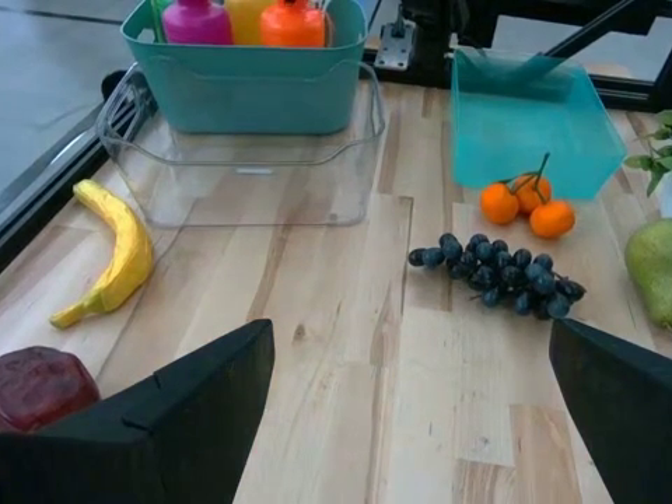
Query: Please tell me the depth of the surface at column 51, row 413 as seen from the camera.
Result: 286 millimeters
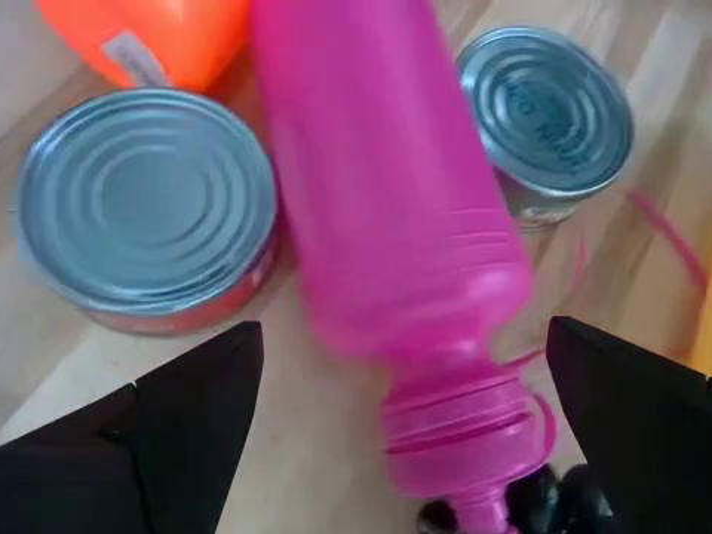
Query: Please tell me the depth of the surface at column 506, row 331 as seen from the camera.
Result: 199 millimeters
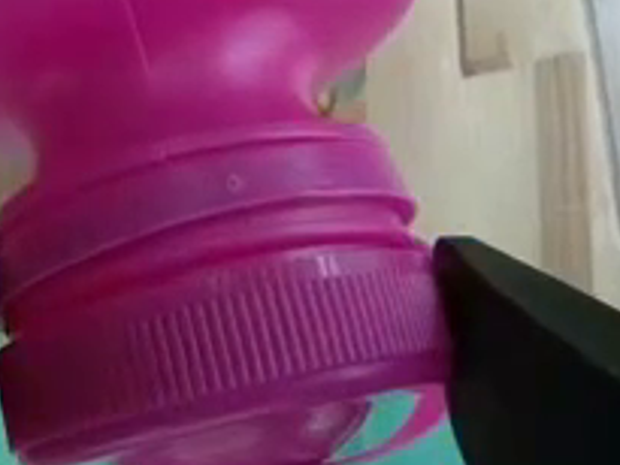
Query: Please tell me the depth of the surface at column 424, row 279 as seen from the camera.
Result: 106 millimeters
